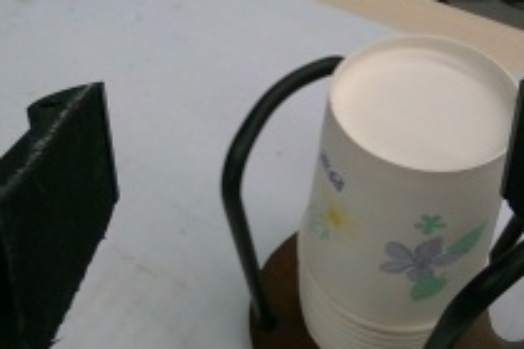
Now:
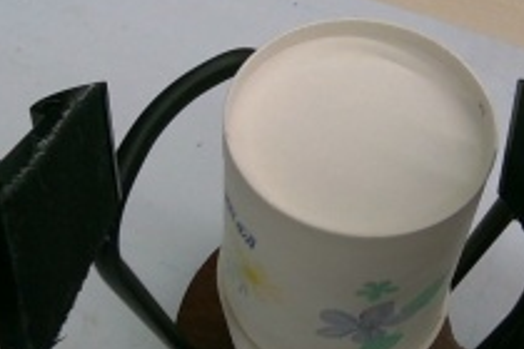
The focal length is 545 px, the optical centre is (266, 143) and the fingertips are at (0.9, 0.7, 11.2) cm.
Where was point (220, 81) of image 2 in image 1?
[310, 82]
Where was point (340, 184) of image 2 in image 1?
[407, 143]
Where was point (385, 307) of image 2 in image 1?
[435, 244]
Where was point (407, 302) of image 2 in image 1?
[453, 242]
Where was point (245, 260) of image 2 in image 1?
[332, 203]
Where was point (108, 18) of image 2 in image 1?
[205, 46]
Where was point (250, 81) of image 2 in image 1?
[348, 72]
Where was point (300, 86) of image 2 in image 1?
[381, 80]
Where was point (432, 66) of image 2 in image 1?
[480, 74]
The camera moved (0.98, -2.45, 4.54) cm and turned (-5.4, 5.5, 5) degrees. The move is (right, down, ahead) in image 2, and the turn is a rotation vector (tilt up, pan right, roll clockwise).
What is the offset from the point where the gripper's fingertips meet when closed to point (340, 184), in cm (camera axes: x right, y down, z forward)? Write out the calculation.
Match in image 1: (407, 143)
Lens distortion: small
With the camera's turn undone = (407, 143) rotated by (5.4, -5.5, -5) degrees = (350, 82)
Disparity in y = 82 - 184 = -102 px
Pixels from centre = 82 - 143 = -61 px
Depth = (focal length * move down - pixels from centre * move ahead) / disparity = (545 * (-2.45) - (-61) * 4.54) / (-102) = (-1335.25 - (-276.94)) / (-102) = -1058.31 / (-102) = 10.4 cm
Right of the camera = (x - centre x) * depth / focal length = (340 - 266) * 10.4 / 545 = 1.4 cm
Down from the camera = (y - centre y) * depth / focal length = (184 - 143) * 10.4 / 545 = 0.8 cm
Offset = (right, down, depth) - fingertips = (1.4, 0.8, 10.4) - (0.9, 0.7, 11.2) = (0.5, 0.1, -0.8) cm
Would the fingertips close on that exact spot? yes
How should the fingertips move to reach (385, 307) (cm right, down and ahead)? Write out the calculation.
Match in image 1: (435, 244)
Lens distortion: small
With the camera's turn undone = (435, 244) rotated by (5.4, -5.5, -5) degrees = (383, 178)
Disparity in y = 178 - 307 = -129 px
Pixels from centre = 178 - 143 = 35 px
Depth = (focal length * move down - pixels from centre * move ahead) / disparity = (545 * (-2.45) - 35 * 4.54) / (-129) = (-1335.25 - 158.9) / (-129) = -1494.15 / (-129) = 11.6 cm
Right of the camera = (x - centre x) * depth / focal length = (385 - 266) * 11.6 / 545 = 2.5 cm
Down from the camera = (y - centre y) * depth / focal length = (307 - 143) * 11.6 / 545 = 3.5 cm
Offset = (right, down, depth) - fingertips = (2.5, 3.5, 11.6) - (0.9, 0.7, 11.2) = (1.6, 2.8, 0.4) cm
Would the fingertips close on that exact spot? no
